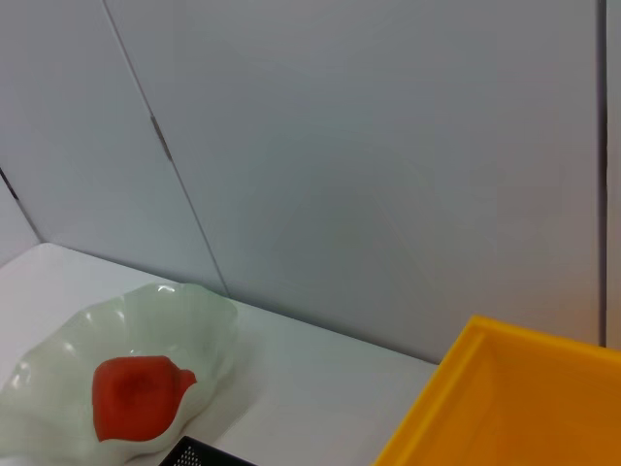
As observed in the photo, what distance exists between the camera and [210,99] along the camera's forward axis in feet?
1.612

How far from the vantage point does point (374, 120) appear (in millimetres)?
407

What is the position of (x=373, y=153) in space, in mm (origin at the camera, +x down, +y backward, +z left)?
(-58, -423, -40)

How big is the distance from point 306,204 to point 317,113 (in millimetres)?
91

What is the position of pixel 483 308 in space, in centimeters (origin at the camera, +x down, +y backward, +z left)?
(5.5, -44.6, -12.6)

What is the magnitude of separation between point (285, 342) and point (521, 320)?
0.742 ft

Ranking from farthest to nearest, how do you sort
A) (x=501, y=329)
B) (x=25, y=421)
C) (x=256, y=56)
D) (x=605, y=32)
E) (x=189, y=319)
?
(x=189, y=319) > (x=25, y=421) > (x=256, y=56) > (x=501, y=329) > (x=605, y=32)

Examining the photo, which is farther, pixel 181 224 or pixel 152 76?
pixel 181 224

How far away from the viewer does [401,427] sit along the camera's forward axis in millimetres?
297

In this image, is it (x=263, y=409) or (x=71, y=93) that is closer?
(x=263, y=409)

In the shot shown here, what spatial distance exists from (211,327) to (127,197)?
0.687 ft

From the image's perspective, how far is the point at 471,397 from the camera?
33.6 centimetres

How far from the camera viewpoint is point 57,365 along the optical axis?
0.557 m

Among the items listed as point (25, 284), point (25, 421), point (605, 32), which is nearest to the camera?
point (605, 32)

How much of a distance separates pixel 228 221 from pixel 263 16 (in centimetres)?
22.5

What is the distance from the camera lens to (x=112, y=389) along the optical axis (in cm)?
47.1

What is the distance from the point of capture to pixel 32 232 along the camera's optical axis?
88.6cm

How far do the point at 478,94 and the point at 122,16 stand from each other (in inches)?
12.30

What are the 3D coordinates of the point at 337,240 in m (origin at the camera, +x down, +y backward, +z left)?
(0.005, -0.499, -0.017)

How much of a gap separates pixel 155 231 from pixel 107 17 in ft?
0.811

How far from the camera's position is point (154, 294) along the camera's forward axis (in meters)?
0.594

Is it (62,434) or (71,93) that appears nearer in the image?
(62,434)

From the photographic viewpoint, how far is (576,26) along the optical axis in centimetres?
29.9
